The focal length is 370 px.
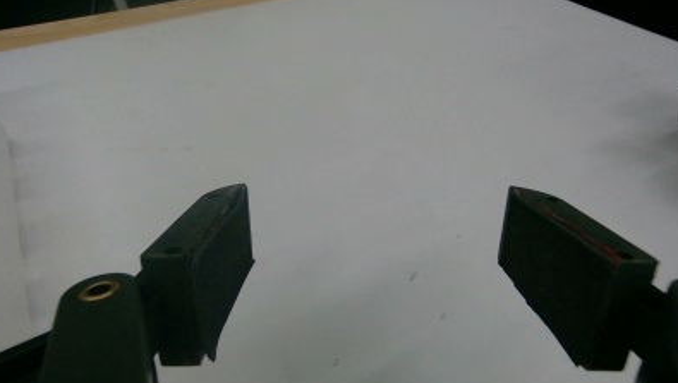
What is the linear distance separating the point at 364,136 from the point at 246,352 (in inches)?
5.83

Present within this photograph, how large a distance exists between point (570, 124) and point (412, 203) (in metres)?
0.147

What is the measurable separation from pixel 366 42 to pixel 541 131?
0.165 metres

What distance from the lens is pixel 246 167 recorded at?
0.721 feet

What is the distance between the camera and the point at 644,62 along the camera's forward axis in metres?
0.333

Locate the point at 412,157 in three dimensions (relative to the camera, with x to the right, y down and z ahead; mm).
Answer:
(46, -22, 233)

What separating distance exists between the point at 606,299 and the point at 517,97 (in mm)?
251

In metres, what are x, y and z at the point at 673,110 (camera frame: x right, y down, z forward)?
(0.258, -0.062, 0.284)

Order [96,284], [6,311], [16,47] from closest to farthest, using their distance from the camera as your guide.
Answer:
[96,284]
[6,311]
[16,47]

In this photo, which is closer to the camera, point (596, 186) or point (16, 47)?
point (596, 186)

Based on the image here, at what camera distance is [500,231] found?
199mm

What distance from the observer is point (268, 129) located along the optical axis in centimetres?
24.3

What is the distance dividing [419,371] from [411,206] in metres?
0.086

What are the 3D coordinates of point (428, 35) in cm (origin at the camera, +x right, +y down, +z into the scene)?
(8.4, -14.6, 34.6)

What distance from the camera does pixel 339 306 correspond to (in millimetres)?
166

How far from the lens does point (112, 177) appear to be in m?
0.209

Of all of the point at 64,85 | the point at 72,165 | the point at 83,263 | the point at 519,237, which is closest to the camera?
the point at 519,237

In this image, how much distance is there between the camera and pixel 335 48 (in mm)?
319

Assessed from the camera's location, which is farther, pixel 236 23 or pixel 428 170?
pixel 236 23

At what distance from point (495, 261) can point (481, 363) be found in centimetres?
5.2

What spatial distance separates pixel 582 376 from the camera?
151 millimetres

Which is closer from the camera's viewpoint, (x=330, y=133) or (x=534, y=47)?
(x=330, y=133)

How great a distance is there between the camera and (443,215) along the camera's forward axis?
20.3 cm
